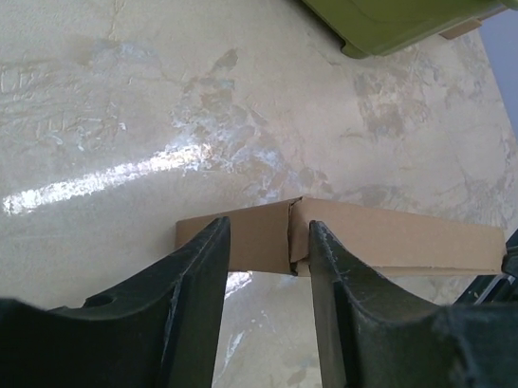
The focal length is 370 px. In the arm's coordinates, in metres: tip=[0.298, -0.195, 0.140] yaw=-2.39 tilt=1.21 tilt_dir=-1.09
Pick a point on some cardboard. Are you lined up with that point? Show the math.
Cardboard: at (397, 243)
Where the gripper would land if it went straight down: (164, 246)
Gap right in the picture ≈ 0.083 m
Gap up in the picture ≈ -0.002 m
Picture right, in the arm's axes = (cos(yaw), sin(yaw)) = (cos(-2.39), sin(-2.39)) = (-0.731, -0.683)
Picture up, in the arm's axes = (-sin(yaw), cos(yaw)) = (0.683, -0.731)
Move = gap right × picture right + gap up × picture up = 0.083 × (-0.731, -0.683) + (-0.002) × (0.683, -0.731) = (-0.062, -0.055) m
Goal = tip + move = (0.298, -0.195) + (-0.062, -0.055) = (0.236, -0.250) m
Distance to move = √((-0.062)² + (-0.055)²) = 0.083 m
Lined up (within 0.02 m)? 0.083 ≥ 0.02, so no
